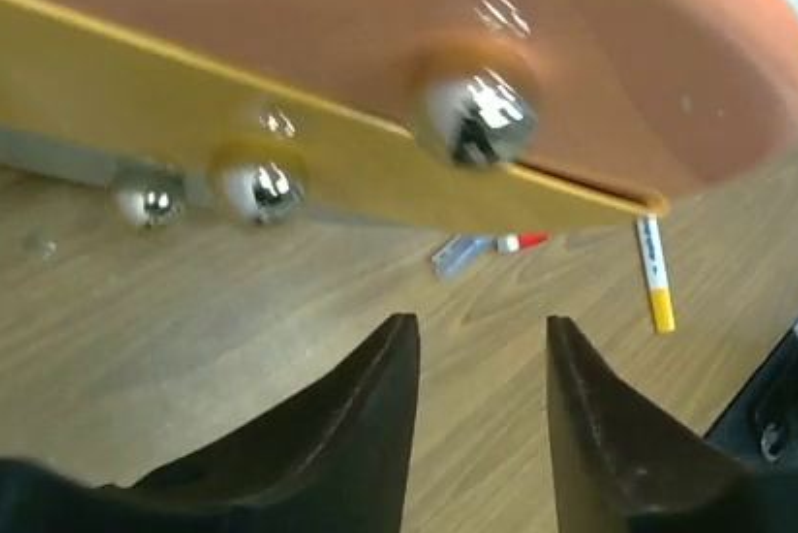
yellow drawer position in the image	<43, 22>
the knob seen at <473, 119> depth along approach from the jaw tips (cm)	1.0
